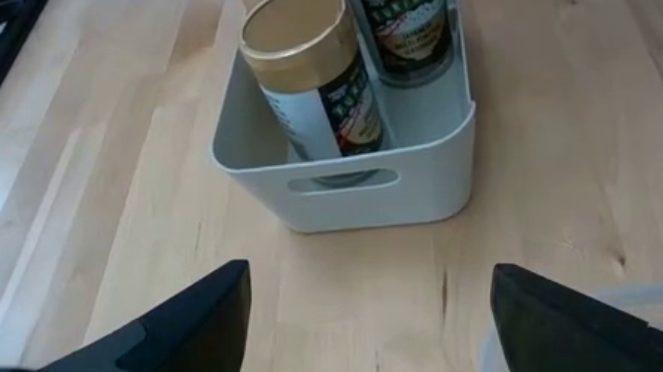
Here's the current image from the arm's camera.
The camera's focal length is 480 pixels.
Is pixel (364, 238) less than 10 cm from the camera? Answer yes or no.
no
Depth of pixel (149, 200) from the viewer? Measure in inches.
approx. 14.7 in
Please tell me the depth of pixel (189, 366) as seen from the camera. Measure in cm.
approx. 7.0 cm
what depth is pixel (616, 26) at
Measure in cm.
approx. 32.7 cm
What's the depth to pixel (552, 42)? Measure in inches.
approx. 13.3 in
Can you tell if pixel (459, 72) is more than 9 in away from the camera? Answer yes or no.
yes
